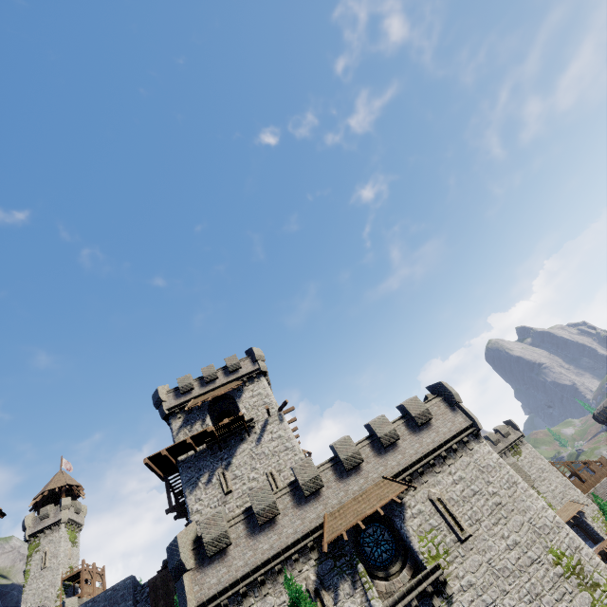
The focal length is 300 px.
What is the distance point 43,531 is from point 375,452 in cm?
6079

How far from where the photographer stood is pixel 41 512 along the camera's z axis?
50094 mm

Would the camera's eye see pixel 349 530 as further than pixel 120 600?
No

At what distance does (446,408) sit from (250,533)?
604 inches

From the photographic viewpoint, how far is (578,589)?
1527 centimetres

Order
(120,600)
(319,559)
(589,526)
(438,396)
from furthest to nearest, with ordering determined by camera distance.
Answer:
(589,526), (120,600), (438,396), (319,559)

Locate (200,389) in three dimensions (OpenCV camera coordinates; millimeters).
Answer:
(-10453, 8719, 30828)

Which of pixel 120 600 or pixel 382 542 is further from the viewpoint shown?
pixel 120 600

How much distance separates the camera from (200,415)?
2922 centimetres

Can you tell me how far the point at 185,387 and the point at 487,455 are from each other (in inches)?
1038

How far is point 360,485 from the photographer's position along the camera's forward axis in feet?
62.0

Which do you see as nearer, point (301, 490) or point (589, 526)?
point (301, 490)

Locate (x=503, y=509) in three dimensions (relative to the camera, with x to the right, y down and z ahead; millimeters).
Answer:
(11758, 12149, 17875)

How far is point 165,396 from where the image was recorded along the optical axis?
30.3 m

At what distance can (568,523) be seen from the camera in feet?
143

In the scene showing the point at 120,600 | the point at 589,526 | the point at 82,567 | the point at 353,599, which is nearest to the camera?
the point at 353,599

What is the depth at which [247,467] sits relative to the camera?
25.5 metres

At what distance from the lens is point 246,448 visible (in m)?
26.7

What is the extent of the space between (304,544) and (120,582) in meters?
21.1

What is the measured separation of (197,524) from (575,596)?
22875 millimetres

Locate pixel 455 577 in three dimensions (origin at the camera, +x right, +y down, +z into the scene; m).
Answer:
(7.95, 14.30, 15.86)

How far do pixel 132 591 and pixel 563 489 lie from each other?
57.6 meters

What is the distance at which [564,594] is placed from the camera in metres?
15.2
